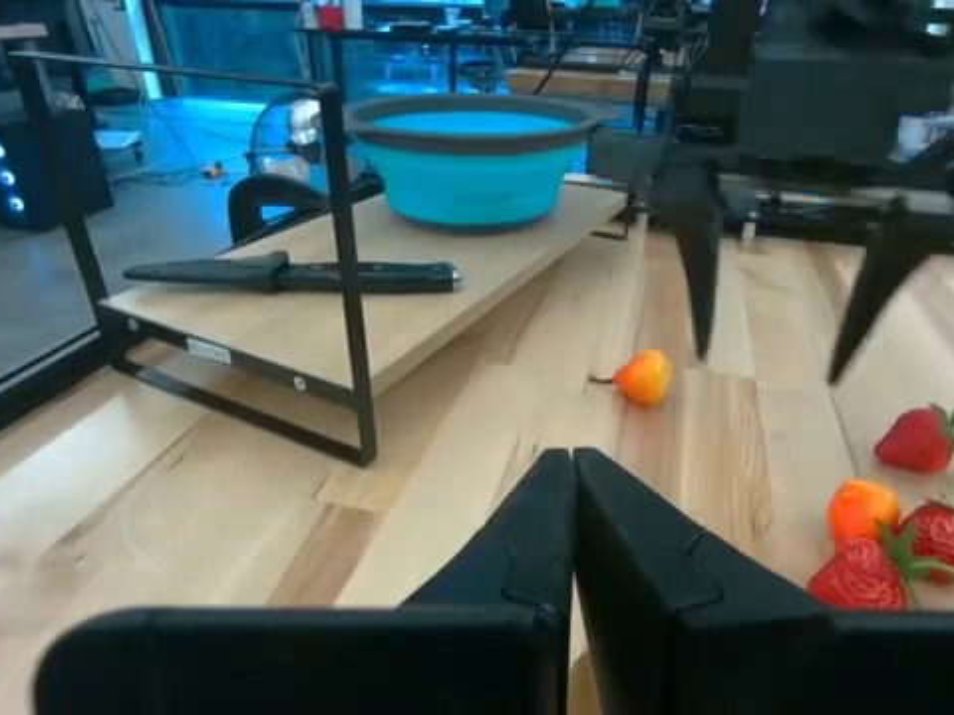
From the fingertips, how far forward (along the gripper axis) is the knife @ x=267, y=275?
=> Around 29.0 centimetres
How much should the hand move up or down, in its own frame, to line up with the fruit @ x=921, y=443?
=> 9.5 centimetres down
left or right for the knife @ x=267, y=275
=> Left
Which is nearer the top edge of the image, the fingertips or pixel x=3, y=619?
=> The fingertips
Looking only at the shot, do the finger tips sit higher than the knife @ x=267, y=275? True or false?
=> False
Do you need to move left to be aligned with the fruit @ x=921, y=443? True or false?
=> False
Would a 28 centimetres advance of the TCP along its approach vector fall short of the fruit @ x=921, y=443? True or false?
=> False
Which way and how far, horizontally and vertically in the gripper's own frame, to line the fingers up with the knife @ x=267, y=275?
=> 16.6 centimetres left, 2.7 centimetres down
